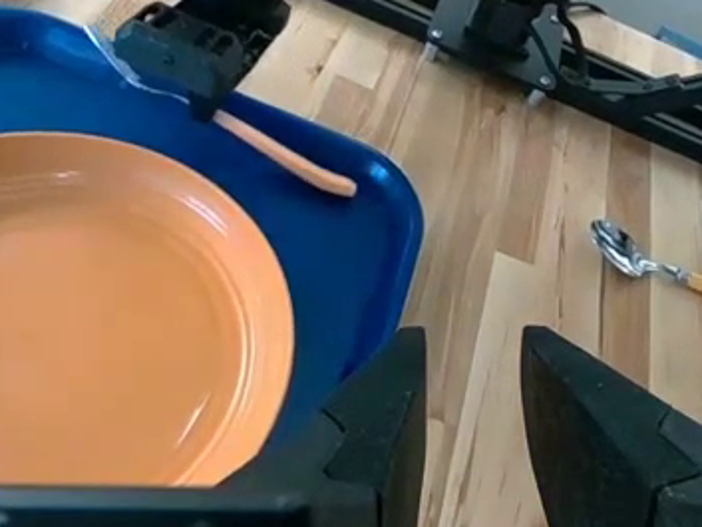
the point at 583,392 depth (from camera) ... 7.8 centimetres
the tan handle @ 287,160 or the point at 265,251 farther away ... the tan handle @ 287,160
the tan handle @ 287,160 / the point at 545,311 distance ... 21.6 centimetres
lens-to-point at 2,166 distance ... 39.4 centimetres
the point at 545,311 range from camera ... 46.2 centimetres
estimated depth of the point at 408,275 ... 42.7 centimetres
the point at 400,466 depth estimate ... 6.7 centimetres
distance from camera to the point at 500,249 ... 48.5 centimetres
